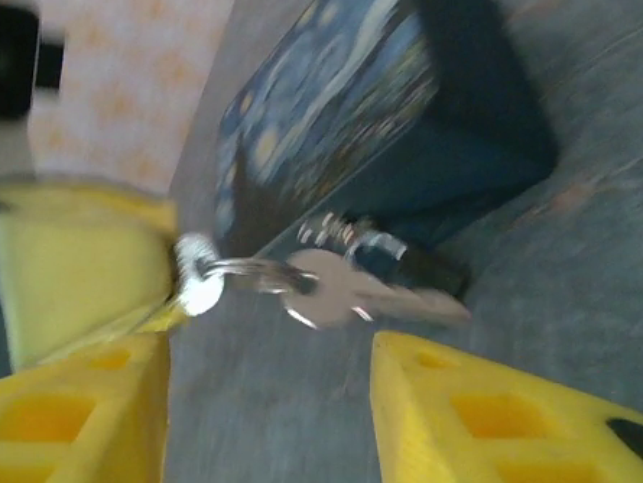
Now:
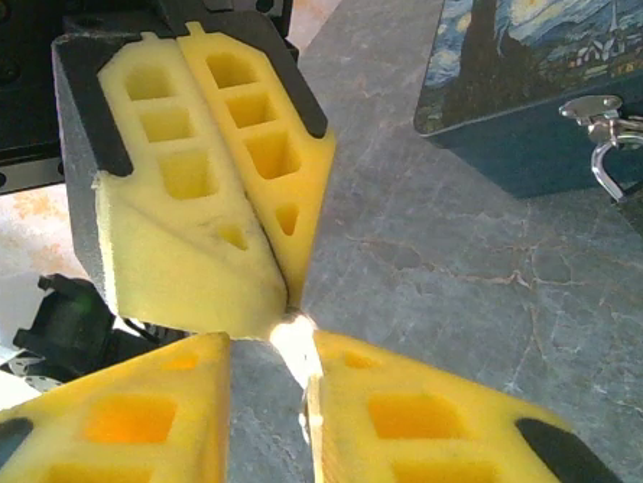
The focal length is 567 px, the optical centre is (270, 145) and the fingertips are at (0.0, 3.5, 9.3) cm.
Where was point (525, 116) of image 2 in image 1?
[281, 246]
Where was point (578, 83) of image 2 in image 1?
[300, 209]
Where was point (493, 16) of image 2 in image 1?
[245, 166]
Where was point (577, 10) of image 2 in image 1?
[290, 148]
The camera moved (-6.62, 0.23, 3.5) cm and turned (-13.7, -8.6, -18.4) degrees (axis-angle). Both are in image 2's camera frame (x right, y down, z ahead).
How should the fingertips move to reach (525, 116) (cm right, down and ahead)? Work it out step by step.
In image 1: (281, 246)
Lens distortion: small
Corrected for the turn = (281, 246) rotated by (13.7, 8.6, 18.4) degrees = (354, 124)
Disparity in x = 354 - 525 = -171 px
Pixels from centre = 354 - 270 = 84 px
Depth = (focal length * move right - pixels from centre * move ahead) / disparity = (567 * (-6.62) - 84 * 3.5) / (-171) = (-3753.54 - 294) / (-171) = -4047.54 / (-171) = 23.7 cm
Right of the camera = (x - centre x) * depth / focal length = (525 - 270) * 23.7 / 567 = 10.7 cm
Down from the camera = (y - centre y) * depth / focal length = (116 - 145) * 23.7 / 567 = -1.2 cm
From the fingertips = (right, down, depth) - fingertips = (10.7, -1.2, 23.7) - (0.0, 3.5, 9.3) = (10.7, -4.7, 14.4) cm
Between the fingers? no
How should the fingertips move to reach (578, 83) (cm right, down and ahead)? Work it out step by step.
In image 1: (300, 209)
Lens distortion: small
Corrected for the turn = (300, 209) rotated by (13.7, 8.6, 18.4) degrees = (385, 95)
Disparity in x = 385 - 578 = -193 px
Pixels from centre = 385 - 270 = 115 px
Depth = (focal length * move right - pixels from centre * move ahead) / disparity = (567 * (-6.62) - 115 * 3.5) / (-193) = (-3753.54 - 402.5) / (-193) = -4156.04 / (-193) = 21.5 cm
Right of the camera = (x - centre x) * depth / focal length = (578 - 270) * 21.5 / 567 = 11.7 cm
Down from the camera = (y - centre y) * depth / focal length = (83 - 145) * 21.5 / 567 = -2.4 cm
From the fingertips = (right, down, depth) - fingertips = (11.7, -2.4, 21.5) - (0.0, 3.5, 9.3) = (11.7, -5.9, 12.2) cm
Between the fingers? no
